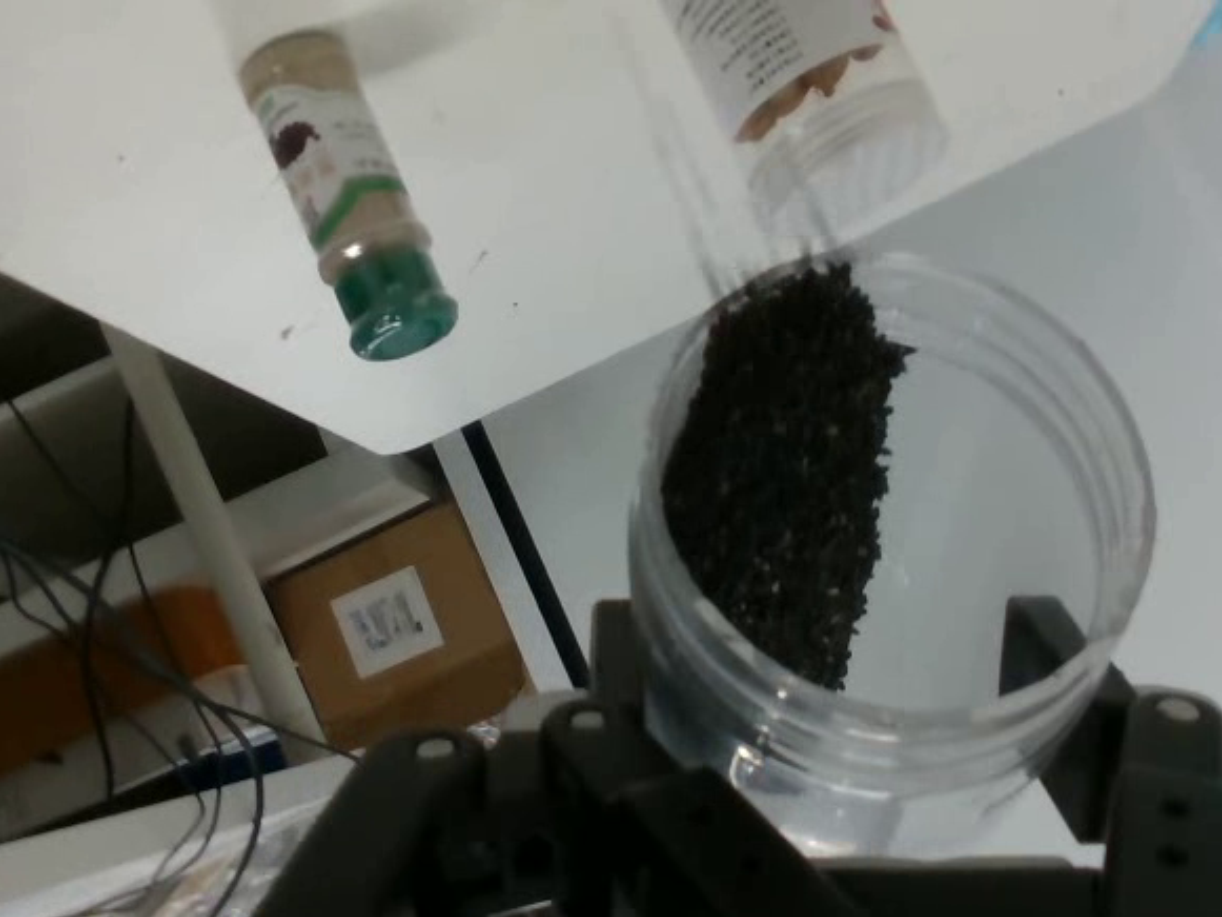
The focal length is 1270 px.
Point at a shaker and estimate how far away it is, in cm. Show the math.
Location: (352, 202)
Edges: (299, 215), (398, 172)
Size in pixels = √((398 - 299)² + (215 - 172)²) = 108 px
Physical size ≈ 3.4 cm
Depth = focal length × physical size / size in pixels = 1270 × 3.4 / 108 = 40.0 cm
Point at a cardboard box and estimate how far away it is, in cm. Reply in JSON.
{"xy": [394, 619], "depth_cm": 136.7}
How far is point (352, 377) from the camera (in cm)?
71.8
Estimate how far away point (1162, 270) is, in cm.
109.2
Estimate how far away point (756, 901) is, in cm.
10.3
